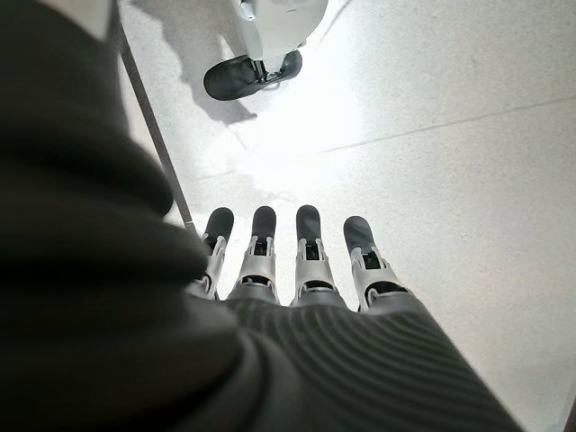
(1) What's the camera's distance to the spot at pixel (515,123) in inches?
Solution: 20.6
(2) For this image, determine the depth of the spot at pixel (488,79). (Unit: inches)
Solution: 19.8
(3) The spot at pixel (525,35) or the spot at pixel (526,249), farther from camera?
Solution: spot at pixel (526,249)
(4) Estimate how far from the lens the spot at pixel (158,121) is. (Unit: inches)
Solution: 20.9
